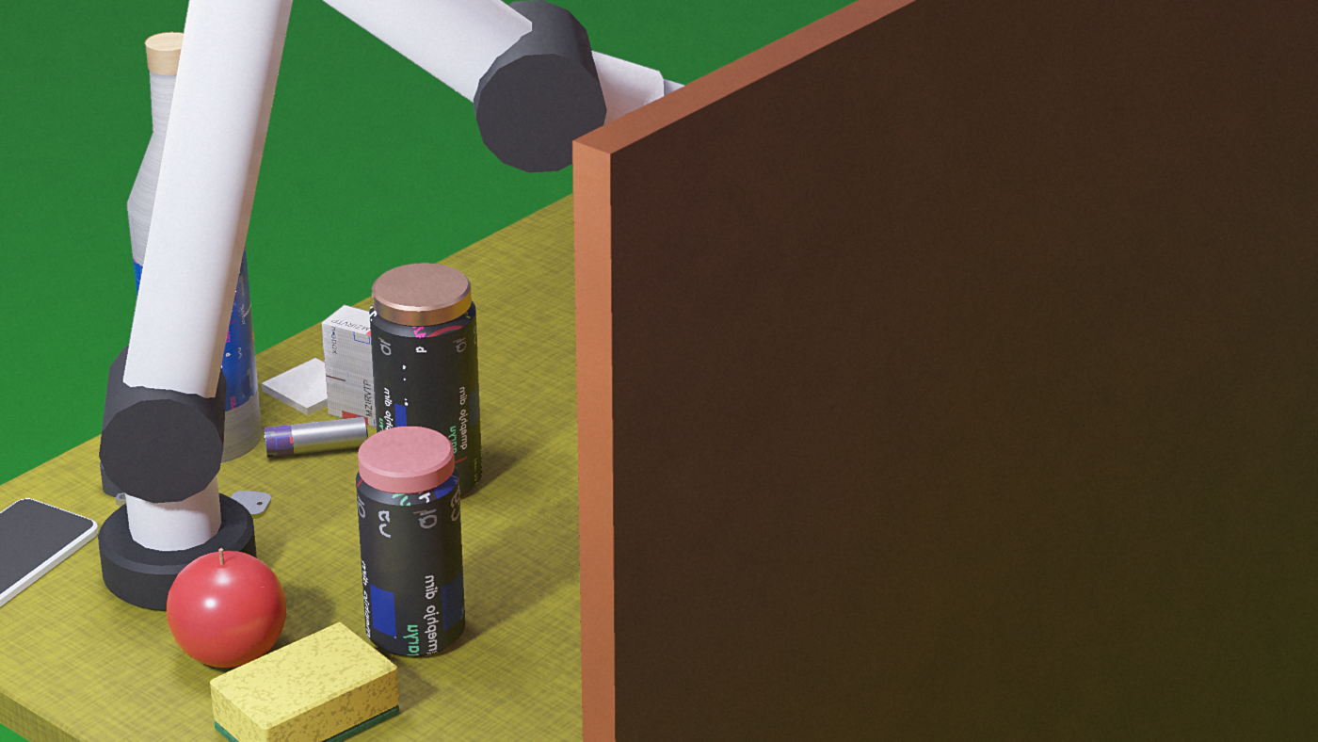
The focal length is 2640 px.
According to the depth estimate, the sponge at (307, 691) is 1.55 m from the camera.
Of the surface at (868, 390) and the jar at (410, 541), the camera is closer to the surface at (868, 390).
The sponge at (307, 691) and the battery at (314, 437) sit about 0.32 m from each other.
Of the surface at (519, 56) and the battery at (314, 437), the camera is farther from the battery at (314, 437).
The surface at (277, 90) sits 4.01 m from the camera.
